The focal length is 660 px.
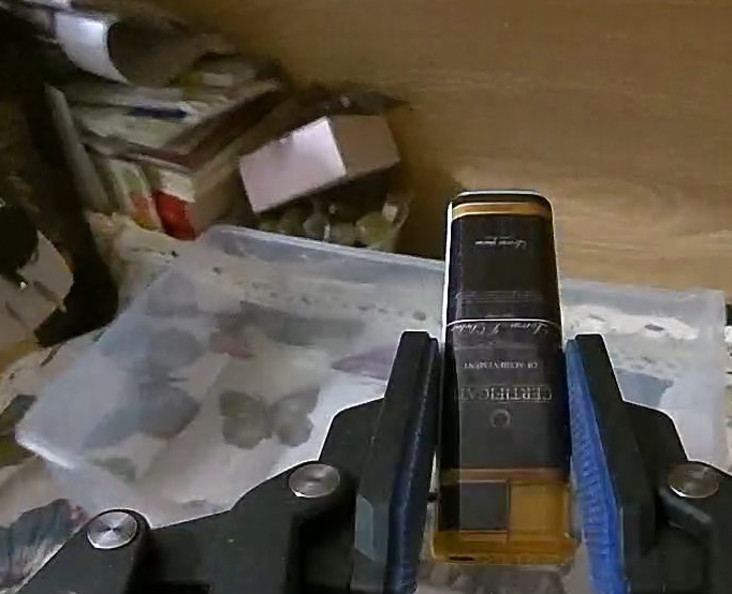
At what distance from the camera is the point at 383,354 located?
1.190 ft

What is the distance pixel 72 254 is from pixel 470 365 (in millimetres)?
340

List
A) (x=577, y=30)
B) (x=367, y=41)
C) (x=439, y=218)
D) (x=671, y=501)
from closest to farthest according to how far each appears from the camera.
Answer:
(x=671, y=501)
(x=577, y=30)
(x=367, y=41)
(x=439, y=218)

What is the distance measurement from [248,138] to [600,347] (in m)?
0.297

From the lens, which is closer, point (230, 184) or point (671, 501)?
point (671, 501)

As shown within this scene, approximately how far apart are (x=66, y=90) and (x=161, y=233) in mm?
107

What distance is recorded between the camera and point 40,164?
13.89 inches

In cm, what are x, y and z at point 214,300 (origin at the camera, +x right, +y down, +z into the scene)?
(-9.2, 0.4, 39.6)

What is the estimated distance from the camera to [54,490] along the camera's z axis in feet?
1.005

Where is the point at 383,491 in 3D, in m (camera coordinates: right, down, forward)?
(0.002, 0.025, 0.084)

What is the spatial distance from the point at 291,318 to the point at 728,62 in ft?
0.924

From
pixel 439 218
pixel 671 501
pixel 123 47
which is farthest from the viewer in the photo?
pixel 439 218

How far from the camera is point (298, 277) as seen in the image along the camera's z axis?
366 millimetres

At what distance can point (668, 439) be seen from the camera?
88 millimetres

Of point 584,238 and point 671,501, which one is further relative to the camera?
point 584,238

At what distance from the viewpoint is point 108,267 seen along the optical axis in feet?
1.382

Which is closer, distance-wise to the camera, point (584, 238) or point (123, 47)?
point (123, 47)

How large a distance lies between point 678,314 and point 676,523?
0.214m

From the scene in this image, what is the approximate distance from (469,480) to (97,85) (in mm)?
364

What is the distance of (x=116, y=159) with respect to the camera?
37.7 centimetres

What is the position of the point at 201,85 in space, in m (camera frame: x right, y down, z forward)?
(-0.106, -0.126, 0.389)

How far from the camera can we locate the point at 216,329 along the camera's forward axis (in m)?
0.388

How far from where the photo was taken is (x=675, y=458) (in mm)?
84
